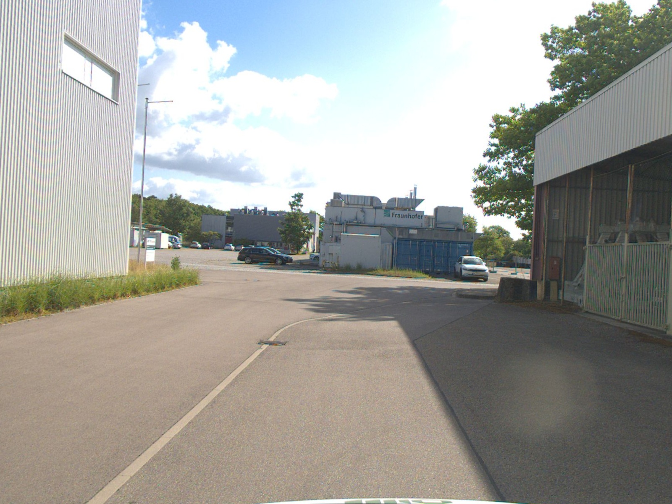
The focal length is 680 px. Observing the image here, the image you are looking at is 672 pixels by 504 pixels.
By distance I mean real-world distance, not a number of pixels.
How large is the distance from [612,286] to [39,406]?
561 inches

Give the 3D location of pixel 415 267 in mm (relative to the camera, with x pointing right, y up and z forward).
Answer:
(6120, -1120, 52287)

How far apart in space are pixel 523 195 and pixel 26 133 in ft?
72.9

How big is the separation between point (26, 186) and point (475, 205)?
2407 cm

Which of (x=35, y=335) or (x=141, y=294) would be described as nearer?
(x=35, y=335)

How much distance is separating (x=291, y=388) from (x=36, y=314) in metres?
6.74

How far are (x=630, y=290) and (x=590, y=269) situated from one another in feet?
9.33

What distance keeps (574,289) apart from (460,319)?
7.58m

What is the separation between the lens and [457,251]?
52.2 metres

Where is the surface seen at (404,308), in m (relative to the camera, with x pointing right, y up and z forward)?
(2.00, -1.55, 19.60)

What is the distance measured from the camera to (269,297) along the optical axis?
21.0 metres

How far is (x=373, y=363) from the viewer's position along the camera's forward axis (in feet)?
31.9

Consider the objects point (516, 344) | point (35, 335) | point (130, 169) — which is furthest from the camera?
point (130, 169)

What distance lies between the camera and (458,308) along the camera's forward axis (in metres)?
19.6

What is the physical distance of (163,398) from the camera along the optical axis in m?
7.18

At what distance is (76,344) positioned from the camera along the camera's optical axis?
1024 centimetres

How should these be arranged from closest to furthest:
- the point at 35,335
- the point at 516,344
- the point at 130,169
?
the point at 35,335 → the point at 516,344 → the point at 130,169

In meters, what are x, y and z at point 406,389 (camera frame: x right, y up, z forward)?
(0.81, -1.50, 7.75)

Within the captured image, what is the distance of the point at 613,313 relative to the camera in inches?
657

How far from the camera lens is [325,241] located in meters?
58.5

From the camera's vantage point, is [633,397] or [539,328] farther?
[539,328]

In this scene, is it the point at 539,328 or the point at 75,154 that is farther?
the point at 75,154

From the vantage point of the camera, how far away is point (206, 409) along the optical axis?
6.70 m
